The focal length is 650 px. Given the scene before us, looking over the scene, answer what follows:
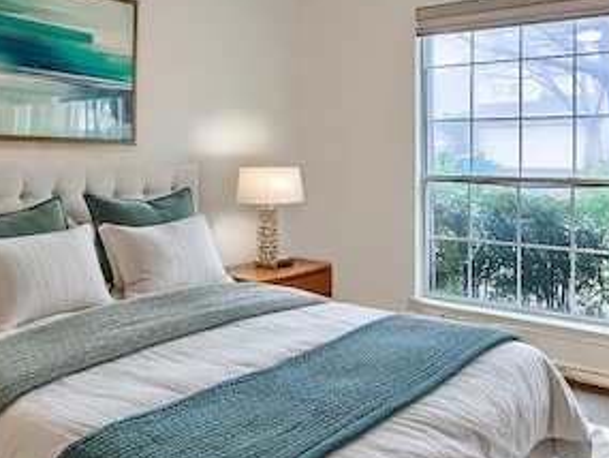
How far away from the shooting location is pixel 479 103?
408cm

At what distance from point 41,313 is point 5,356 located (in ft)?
1.57

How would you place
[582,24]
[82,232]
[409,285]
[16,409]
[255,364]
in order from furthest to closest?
1. [409,285]
2. [582,24]
3. [82,232]
4. [255,364]
5. [16,409]

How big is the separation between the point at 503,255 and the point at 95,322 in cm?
261

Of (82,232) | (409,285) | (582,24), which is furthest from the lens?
(409,285)

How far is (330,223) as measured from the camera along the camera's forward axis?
185 inches

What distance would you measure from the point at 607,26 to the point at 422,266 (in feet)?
6.01

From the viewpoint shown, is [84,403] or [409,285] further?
[409,285]

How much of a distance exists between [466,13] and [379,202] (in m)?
1.34

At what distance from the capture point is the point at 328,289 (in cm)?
429

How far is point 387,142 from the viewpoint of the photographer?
435 centimetres

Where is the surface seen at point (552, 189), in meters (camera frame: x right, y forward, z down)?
(1.46, 3.86, -0.24)

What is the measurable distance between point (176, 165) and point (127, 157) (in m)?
0.32

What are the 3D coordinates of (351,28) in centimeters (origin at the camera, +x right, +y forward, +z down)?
(33, 443, -140)

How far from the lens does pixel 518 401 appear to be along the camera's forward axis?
2139mm

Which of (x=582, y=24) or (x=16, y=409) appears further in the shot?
(x=582, y=24)

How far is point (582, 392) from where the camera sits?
370cm

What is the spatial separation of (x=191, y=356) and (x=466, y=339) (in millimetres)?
974

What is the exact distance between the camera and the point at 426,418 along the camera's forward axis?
1.82 metres

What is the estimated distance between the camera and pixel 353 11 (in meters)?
4.40

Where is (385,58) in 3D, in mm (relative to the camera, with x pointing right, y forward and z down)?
(546, 4288, -1149)

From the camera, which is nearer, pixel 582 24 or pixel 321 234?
pixel 582 24

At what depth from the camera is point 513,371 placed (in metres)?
2.23
